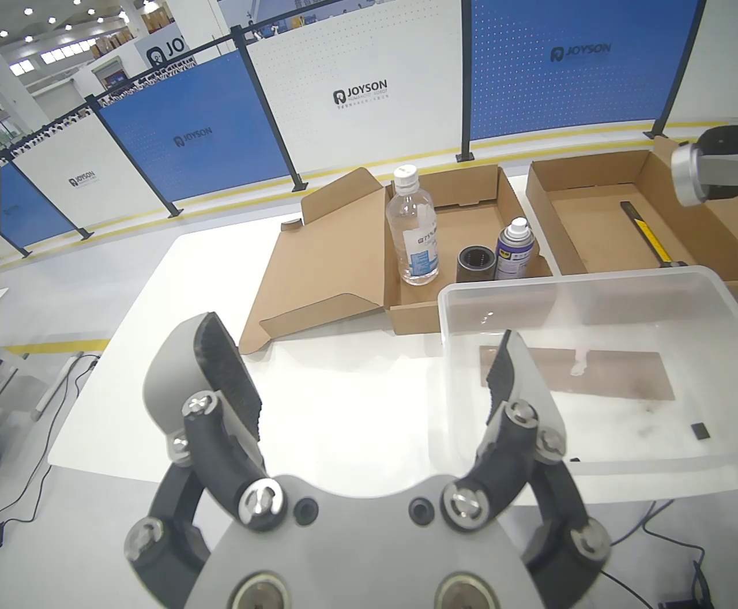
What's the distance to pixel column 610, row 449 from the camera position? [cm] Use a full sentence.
The distance from the camera to pixel column 610, row 449 is 27.4 centimetres.
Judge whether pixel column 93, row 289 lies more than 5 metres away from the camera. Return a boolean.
false
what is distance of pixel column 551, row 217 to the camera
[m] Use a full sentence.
From where the picture was taken, pixel column 551, row 217 is about 0.421 metres away.
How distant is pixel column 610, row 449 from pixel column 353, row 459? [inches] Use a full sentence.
The distance of pixel column 353, row 459 from pixel column 610, row 449 is about 11.0 inches.
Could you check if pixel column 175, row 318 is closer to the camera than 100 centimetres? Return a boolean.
true
